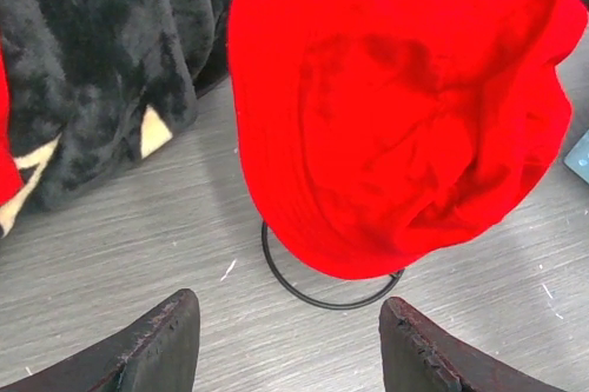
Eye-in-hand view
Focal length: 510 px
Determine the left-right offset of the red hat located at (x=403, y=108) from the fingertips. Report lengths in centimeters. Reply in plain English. The lateral shift required before the jaws line up with the red hat located at (x=403, y=108) is 5.3 cm to the right.
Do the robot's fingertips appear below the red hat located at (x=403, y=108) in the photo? Yes.
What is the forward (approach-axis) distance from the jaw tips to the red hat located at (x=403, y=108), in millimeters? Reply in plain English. The along-axis distance from the fingertips to the red hat located at (x=403, y=108) works out to 115 mm.
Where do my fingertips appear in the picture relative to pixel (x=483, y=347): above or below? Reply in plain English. In the picture, the fingertips are above pixel (x=483, y=347).
